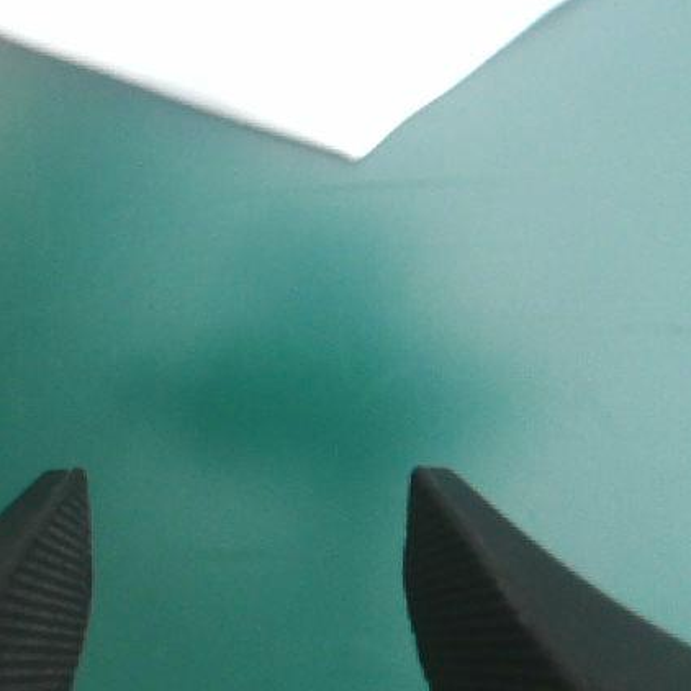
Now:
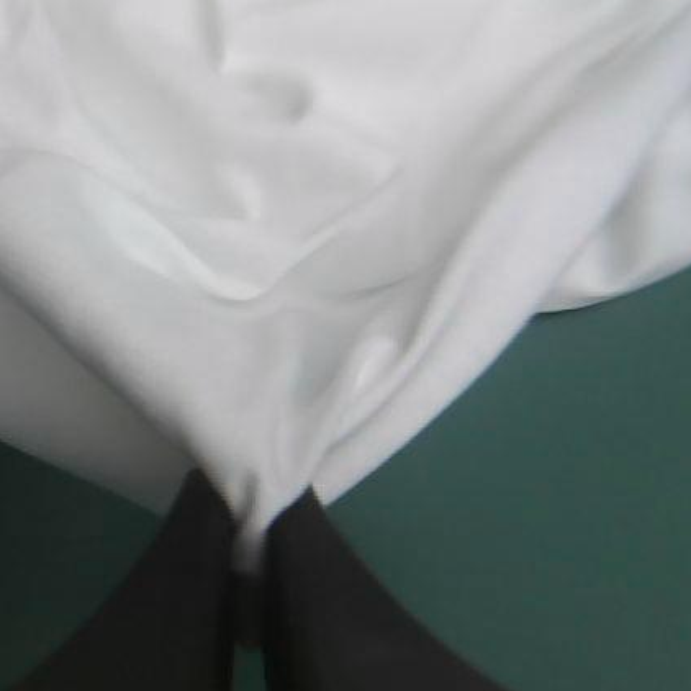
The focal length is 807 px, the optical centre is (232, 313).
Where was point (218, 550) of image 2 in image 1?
on the gripper
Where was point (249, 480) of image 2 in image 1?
moved
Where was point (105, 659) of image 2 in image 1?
on the gripper
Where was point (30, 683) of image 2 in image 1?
on the gripper
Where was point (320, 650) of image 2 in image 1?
on the gripper
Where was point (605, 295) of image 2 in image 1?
out of view
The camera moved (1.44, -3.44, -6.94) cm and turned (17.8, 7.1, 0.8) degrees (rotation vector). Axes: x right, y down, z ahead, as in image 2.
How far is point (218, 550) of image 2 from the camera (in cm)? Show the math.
In image 1: it moves with the camera, so can't triangulate
Estimated depth ~ 9.3 cm
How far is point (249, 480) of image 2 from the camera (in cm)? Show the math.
In image 1: it moved, so can't triangulate
Estimated depth ~ 11.2 cm
